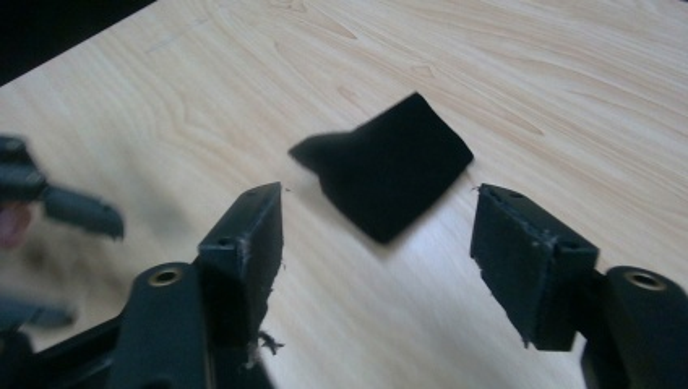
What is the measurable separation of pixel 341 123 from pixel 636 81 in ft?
0.706

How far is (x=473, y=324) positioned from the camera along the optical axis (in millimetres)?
183

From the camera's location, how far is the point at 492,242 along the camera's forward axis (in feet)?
0.296

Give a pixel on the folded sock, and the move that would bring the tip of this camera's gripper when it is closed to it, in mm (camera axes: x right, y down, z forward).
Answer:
(390, 166), offset (19, -23, 98)

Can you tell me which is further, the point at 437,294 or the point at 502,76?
the point at 502,76

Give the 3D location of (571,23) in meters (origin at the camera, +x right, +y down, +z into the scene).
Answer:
(0.191, -0.143, 0.293)

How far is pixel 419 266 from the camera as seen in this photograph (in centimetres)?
20.3

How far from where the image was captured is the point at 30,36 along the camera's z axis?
1.306 feet

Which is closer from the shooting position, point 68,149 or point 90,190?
point 90,190

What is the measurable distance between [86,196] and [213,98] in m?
0.146

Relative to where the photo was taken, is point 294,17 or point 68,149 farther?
point 294,17

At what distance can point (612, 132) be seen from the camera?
23.3 centimetres

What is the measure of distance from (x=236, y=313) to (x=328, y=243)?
0.145 metres

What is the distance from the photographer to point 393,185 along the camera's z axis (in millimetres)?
207

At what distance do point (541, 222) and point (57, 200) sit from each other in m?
0.210

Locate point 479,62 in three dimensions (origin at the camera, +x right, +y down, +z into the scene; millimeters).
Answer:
(109, -106, 282)

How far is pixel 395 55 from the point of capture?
0.299 m

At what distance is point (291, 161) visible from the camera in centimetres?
25.4
